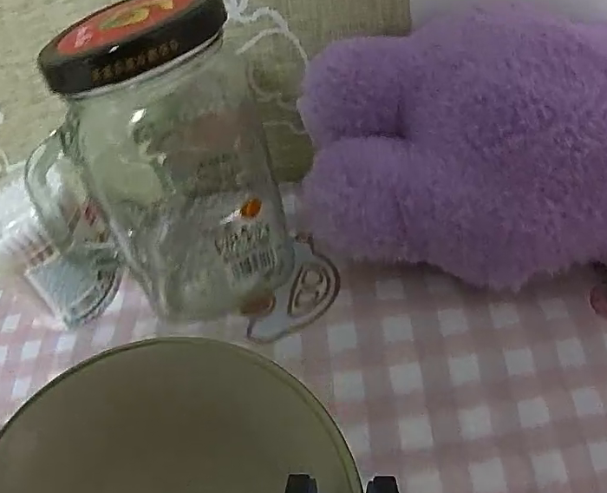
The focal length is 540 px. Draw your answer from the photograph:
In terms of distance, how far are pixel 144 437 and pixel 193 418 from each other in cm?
1.9

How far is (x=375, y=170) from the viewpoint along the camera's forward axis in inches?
8.94

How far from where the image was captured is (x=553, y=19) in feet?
0.66

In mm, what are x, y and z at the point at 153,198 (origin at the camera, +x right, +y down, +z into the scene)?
(-58, -20, 201)

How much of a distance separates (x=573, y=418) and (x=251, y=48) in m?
0.23

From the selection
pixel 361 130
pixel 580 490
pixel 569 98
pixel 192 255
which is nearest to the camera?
pixel 580 490

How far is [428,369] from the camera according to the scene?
0.691ft

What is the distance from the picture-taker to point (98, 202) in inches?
8.01

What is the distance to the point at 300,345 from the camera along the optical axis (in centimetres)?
23.0

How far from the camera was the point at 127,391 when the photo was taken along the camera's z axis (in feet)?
0.49

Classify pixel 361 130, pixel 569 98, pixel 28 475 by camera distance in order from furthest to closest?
pixel 361 130
pixel 569 98
pixel 28 475

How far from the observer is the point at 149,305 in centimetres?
26.7

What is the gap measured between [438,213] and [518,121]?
0.05 m

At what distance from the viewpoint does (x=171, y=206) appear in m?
0.20

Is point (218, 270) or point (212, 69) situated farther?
point (218, 270)

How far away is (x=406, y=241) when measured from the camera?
228mm

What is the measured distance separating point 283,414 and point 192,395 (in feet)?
0.10

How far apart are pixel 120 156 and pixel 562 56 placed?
176 millimetres

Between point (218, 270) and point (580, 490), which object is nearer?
point (580, 490)

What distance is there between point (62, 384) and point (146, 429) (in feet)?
0.10

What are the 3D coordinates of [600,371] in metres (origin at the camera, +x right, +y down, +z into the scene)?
(0.124, 0.048, 0.194)

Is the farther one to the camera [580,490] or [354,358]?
[354,358]

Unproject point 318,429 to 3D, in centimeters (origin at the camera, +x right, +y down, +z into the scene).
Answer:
(0.3, 4.2, 12.0)
